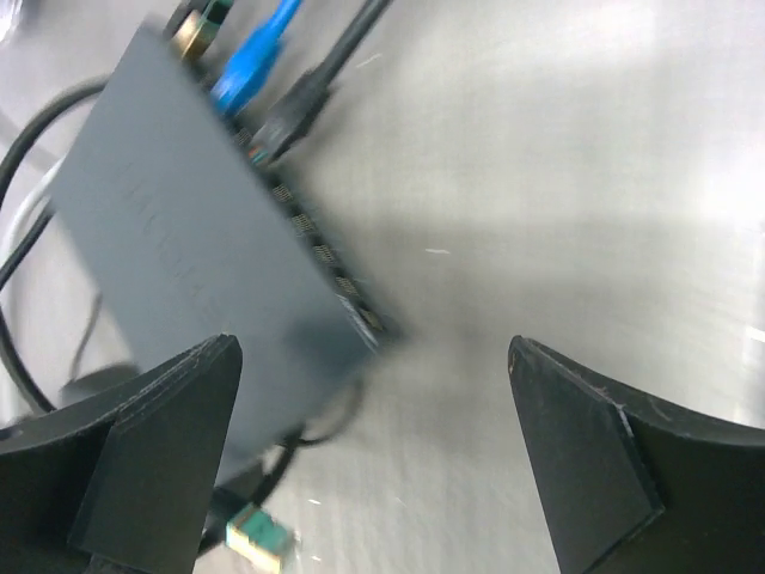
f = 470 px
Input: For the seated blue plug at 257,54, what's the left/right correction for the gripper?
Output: left: 4.3 cm
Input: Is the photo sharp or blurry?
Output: The photo is blurry, especially around the device and the surface beneath it.
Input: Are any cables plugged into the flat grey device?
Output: Yes, several cables are plugged into one edge of it.
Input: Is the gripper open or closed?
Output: The gripper is open, with a wide gap between its two dark fingers.
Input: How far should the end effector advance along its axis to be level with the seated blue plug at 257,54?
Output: 10.0 cm
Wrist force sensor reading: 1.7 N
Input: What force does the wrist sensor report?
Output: 1.7 N
